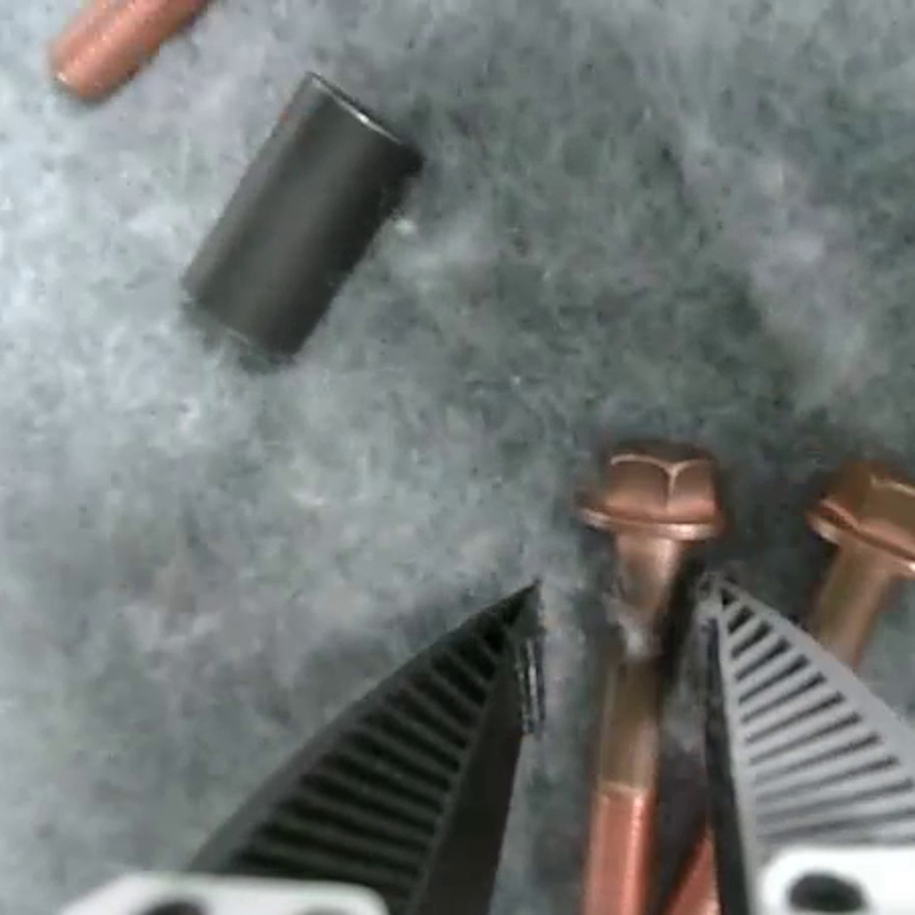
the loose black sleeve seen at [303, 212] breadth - 19 millimeters.
